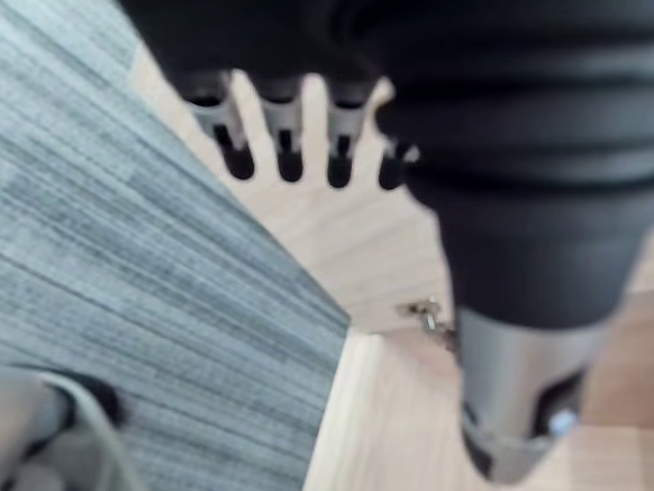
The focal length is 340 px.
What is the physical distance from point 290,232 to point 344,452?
28.2cm

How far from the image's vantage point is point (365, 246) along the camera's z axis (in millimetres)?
373

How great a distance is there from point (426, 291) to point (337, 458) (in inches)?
9.43

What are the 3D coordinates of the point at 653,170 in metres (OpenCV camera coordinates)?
(0.039, -0.009, 0.041)

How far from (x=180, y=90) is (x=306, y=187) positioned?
0.250 m

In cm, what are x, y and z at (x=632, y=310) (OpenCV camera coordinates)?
(25.7, 5.5, 28.0)

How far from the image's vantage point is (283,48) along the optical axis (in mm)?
67

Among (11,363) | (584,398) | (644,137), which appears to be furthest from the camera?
(584,398)

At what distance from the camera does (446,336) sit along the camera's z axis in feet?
1.376

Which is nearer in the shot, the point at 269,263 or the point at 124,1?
the point at 124,1

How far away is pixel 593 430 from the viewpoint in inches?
20.31

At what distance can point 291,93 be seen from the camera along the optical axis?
0.126 meters

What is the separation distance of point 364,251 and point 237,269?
18.1cm

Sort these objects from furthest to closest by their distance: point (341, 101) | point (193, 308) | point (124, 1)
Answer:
point (193, 308) → point (341, 101) → point (124, 1)

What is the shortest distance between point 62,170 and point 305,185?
25.9 centimetres

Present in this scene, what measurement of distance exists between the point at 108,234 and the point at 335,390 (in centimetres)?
35.1

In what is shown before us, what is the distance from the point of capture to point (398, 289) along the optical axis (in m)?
0.397

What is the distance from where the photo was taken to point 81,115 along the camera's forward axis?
397mm

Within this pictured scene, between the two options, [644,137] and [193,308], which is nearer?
[644,137]

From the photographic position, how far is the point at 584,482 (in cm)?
48.6

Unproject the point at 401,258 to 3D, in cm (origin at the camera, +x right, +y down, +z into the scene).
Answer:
(7.9, 1.3, 36.0)

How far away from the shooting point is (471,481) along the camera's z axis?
0.515 meters
